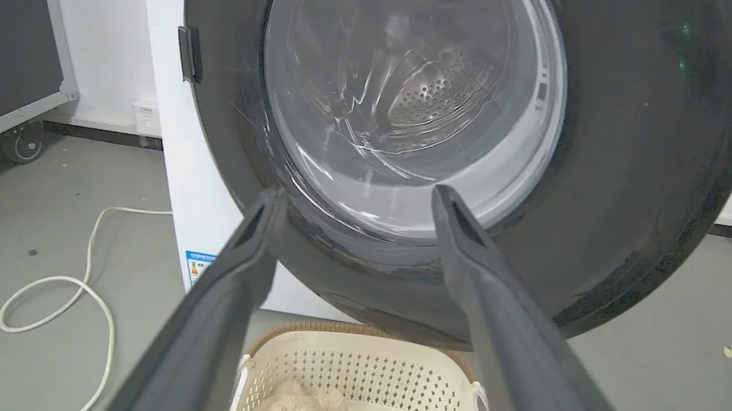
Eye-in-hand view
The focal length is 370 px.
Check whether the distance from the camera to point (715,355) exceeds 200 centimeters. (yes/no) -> No.
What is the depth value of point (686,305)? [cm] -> Point (686,305) sits about 86.5 centimeters away.
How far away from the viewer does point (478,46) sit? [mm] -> Approximately 425 millimeters.
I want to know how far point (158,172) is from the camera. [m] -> Point (158,172) sits about 1.045 meters away.
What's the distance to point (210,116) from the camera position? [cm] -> Somewhere near 44.0 centimeters.
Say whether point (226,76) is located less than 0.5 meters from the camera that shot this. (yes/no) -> Yes.
